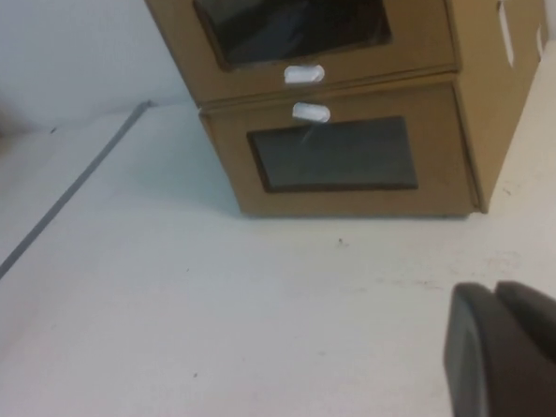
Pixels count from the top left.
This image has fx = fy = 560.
From the lens, the spot at (370, 132) is about 540 mm away.
The range from the camera to the spot at (118, 303) is 650 mm.
Looking at the spot at (435, 13) and the spot at (505, 193), the one further back is the spot at (505, 193).
The 3D distance between the spot at (435, 13) and the spot at (370, 132) comes to 128 mm.
